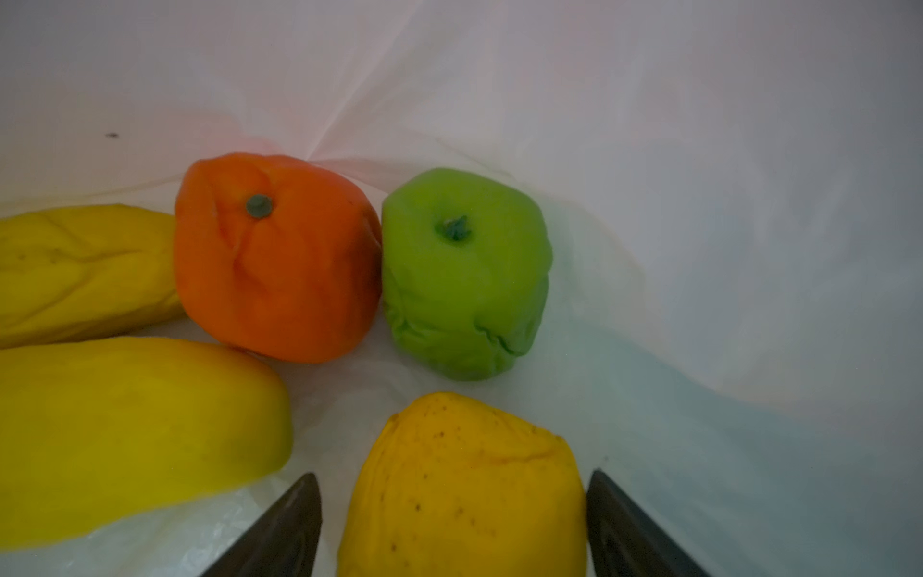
Relative to my fingers, the elongated yellow fruit at (84, 259) is on my left.
Judging by the wrist camera, the tool tip reaches alignment with the elongated yellow fruit at (84, 259) by moving up.
For the fingertips to be even with the elongated yellow fruit at (84, 259), the arm must advance forty-four millimetres.
